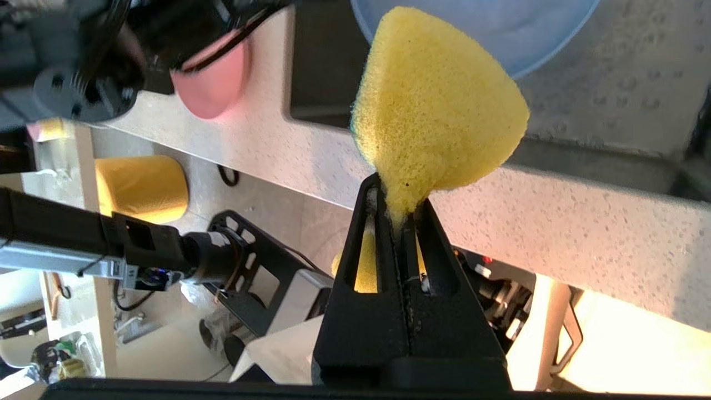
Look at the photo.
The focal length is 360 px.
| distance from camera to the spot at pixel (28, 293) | 2.780 metres. |
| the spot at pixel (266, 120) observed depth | 0.545 metres. |
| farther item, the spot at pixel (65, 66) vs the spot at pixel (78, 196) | The spot at pixel (78, 196). |
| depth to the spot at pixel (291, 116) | 0.528 metres. |
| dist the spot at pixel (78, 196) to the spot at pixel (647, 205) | 1.331 metres. |
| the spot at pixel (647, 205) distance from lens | 0.298 metres. |
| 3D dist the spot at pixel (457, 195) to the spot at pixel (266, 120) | 0.314 metres. |
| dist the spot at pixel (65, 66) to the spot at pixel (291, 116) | 0.307 metres. |
